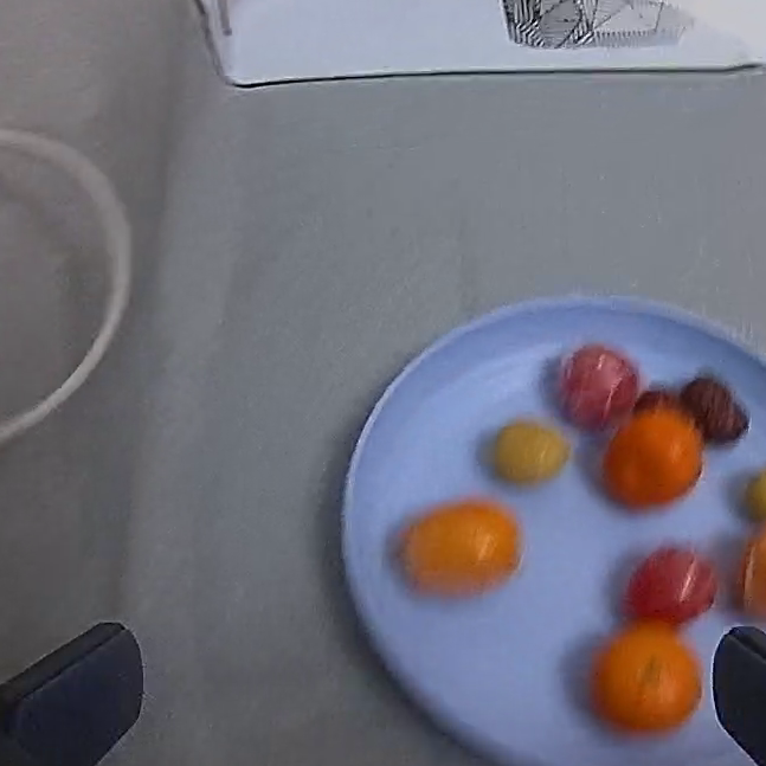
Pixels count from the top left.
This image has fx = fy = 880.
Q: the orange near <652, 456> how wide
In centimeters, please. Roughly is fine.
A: Around 4 cm.
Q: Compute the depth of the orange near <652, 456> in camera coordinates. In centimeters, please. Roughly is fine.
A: Around 32 cm.
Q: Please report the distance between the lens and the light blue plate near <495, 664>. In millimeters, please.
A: Around 296 mm.
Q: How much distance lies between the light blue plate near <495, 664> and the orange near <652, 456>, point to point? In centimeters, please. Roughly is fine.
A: Around 9 cm.
